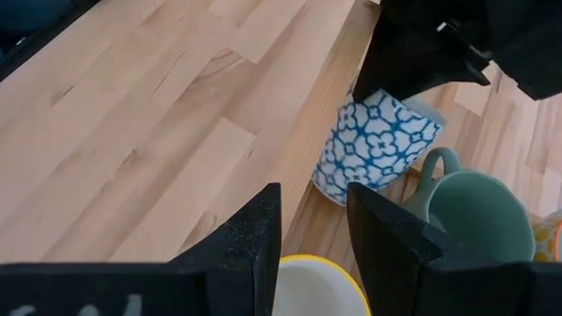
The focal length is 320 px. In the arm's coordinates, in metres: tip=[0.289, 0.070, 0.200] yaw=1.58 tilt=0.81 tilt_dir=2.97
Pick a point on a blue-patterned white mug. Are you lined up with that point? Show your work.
Blue-patterned white mug: pixel (385, 131)
Where the gripper would land, going straight down: (255, 254)
Gap right in the image ≈ 0.084 m
Gap up in the image ≈ 0.079 m
Image right, in the arm's axes = (cos(yaw), sin(yaw)) = (cos(1.58), sin(1.58)) = (-0.009, 1.000)
Image up, in the arm's axes = (-sin(yaw), cos(yaw)) = (-1.000, -0.009)
Move = gap right · image right + gap up · image up = 0.084 · (-0.009, 1.000) + 0.079 · (-1.000, -0.009) = (-0.080, 0.083) m
New position = tip + move = (0.289, 0.070) + (-0.080, 0.083) = (0.209, 0.153) m
Distance to move = √((-0.080)² + 0.083²) = 0.115 m
Lined up (within 0.02 m)? 0.115 ≥ 0.02, so no
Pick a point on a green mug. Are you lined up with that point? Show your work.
Green mug: pixel (465, 202)
Where the gripper would land, going straight down: (255, 254)
Gap right in the image ≈ 0.182 m
Gap up in the image ≈ 0.041 m
Image right, in the arm's axes = (cos(yaw), sin(yaw)) = (cos(1.58), sin(1.58)) = (-0.009, 1.000)
Image up, in the arm's axes = (-sin(yaw), cos(yaw)) = (-1.000, -0.009)
Move = gap right · image right + gap up · image up = 0.182 · (-0.009, 1.000) + 0.041 · (-1.000, -0.009) = (-0.043, 0.182) m
New position = tip + move = (0.289, 0.070) + (-0.043, 0.182) = (0.246, 0.252) m
Distance to move = √((-0.043)² + 0.182²) = 0.187 m
Lined up (within 0.02 m)? 0.187 ≥ 0.02, so no
